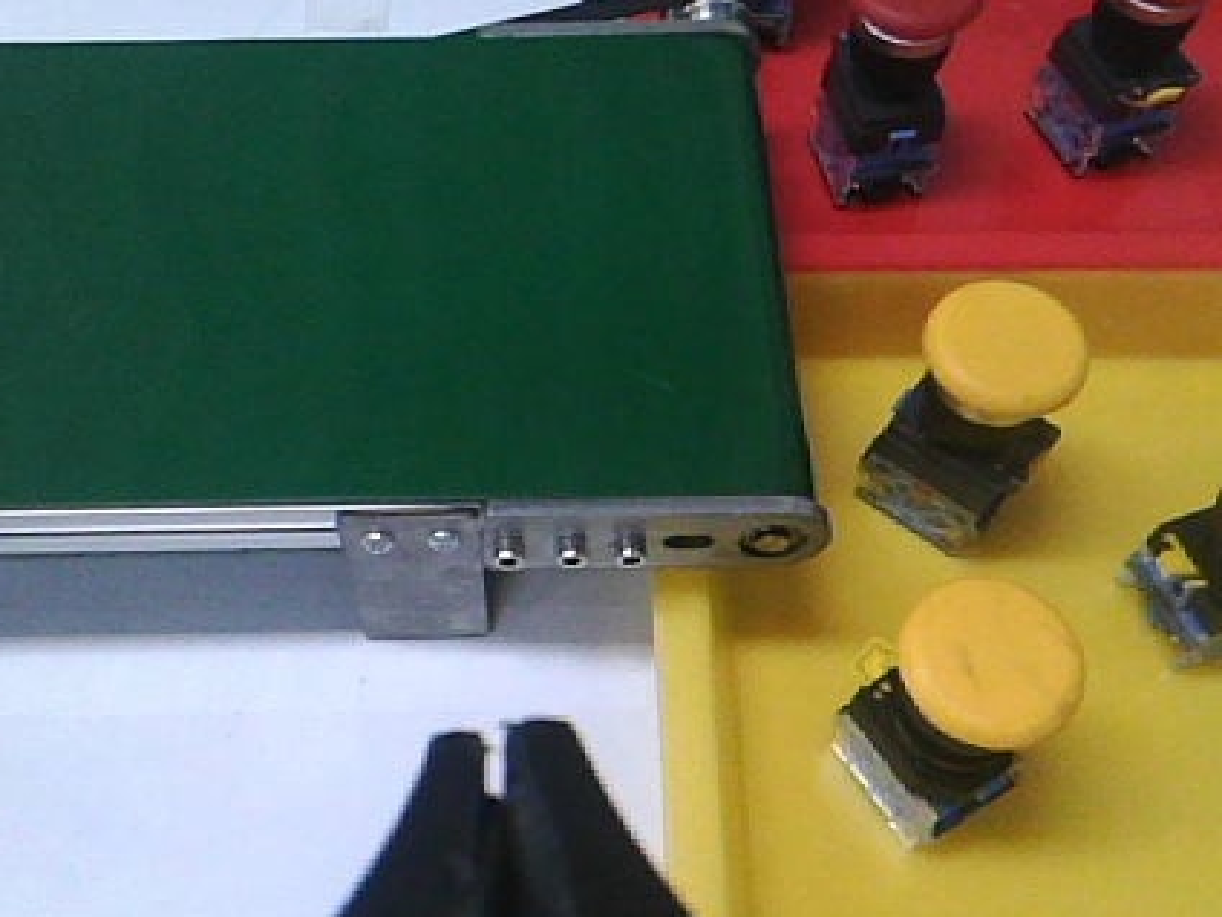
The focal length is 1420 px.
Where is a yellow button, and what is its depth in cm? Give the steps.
Pixel: (989, 658)
Edge pixels: (900, 663), (1082, 663)
Span in pixels = 1082 - 900 = 182 px
Physical span ≈ 3.7 cm
Distance = focal length * physical span / span in pixels = 1420 * 3.7 / 182 = 28.9 cm
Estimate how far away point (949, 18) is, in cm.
39.3
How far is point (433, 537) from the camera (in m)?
0.333
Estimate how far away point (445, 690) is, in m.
0.379
